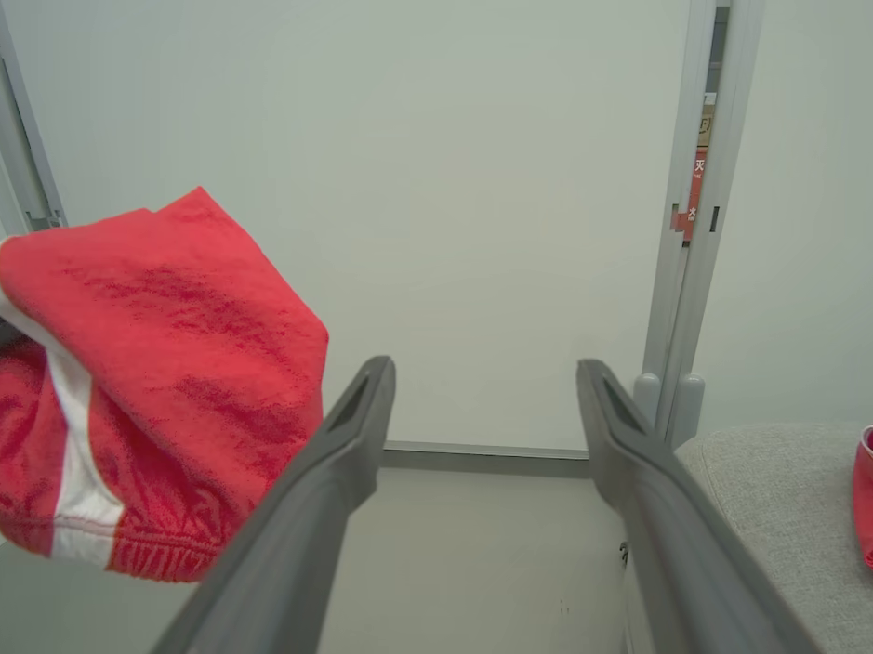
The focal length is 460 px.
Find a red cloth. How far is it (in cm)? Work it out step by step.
Location: (128, 430)
Edges: (94, 223), (188, 580)
Size in pixels = √((188 - 94)² + (580 - 223)²) = 369 px
True size ≈ 13.7 cm
Distance from the camera = focal length · true size / size in pixels = 460 · 13.7 / 369 = 17.1 cm
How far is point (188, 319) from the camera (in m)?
0.174
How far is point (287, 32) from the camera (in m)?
0.591
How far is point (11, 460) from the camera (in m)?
0.147
